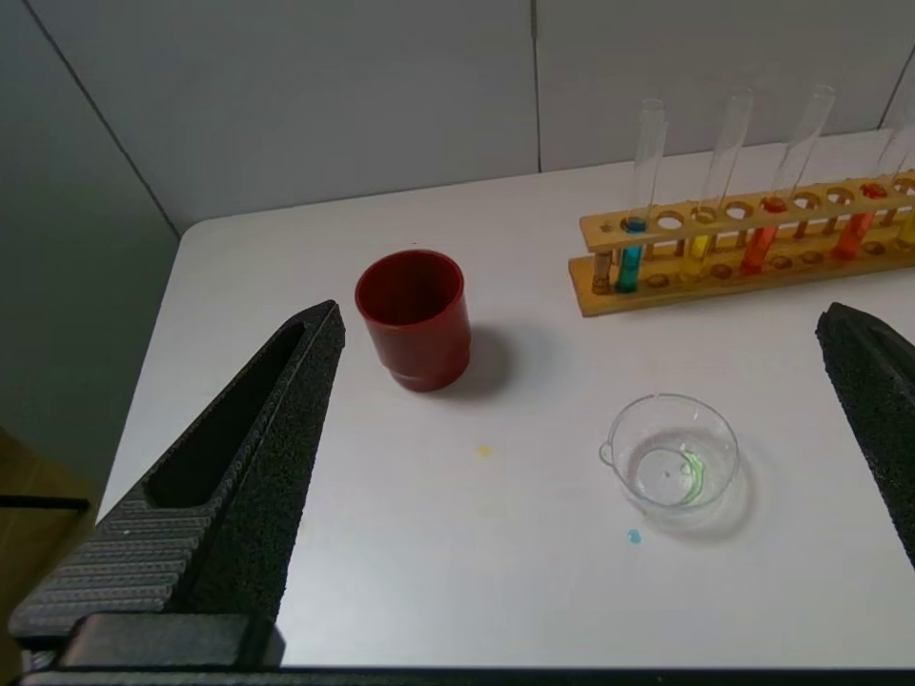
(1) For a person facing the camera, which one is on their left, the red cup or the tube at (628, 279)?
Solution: the tube
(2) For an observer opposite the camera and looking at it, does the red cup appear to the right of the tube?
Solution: yes
